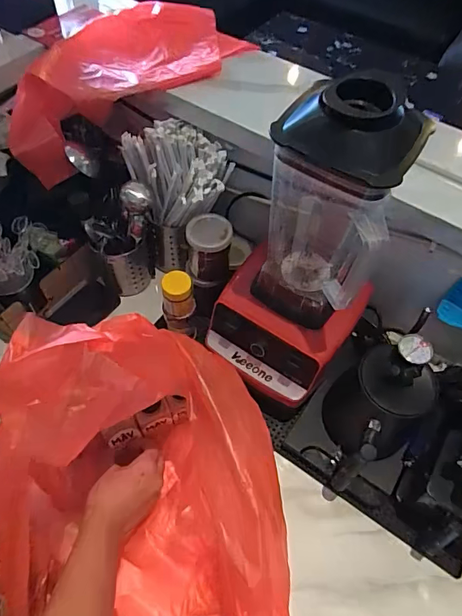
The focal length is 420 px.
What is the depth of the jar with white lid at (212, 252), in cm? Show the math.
Endpoints: (209, 213), (209, 283)
Actual span ≈ 11.2 cm
Span in pixels = 283 - 213 = 70 px
Depth = focal length · actual span / span in pixels = 420 · 11.2 / 70 = 67.2 cm
